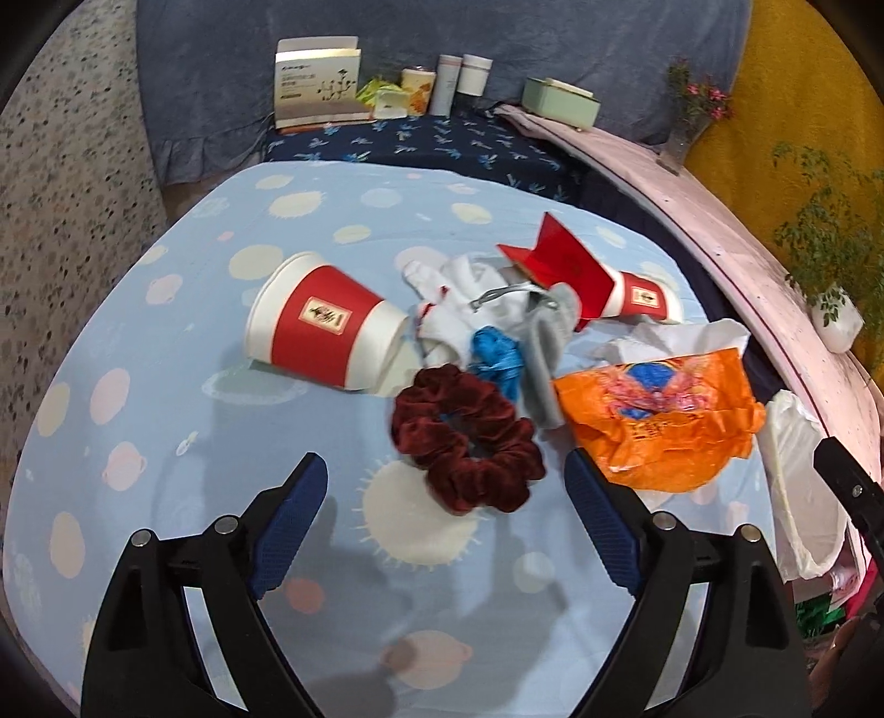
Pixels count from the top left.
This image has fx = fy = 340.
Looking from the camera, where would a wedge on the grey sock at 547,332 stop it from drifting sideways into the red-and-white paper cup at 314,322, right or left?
left

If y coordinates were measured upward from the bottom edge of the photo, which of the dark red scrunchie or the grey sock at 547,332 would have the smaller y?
the dark red scrunchie

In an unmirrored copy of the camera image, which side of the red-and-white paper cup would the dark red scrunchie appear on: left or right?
right

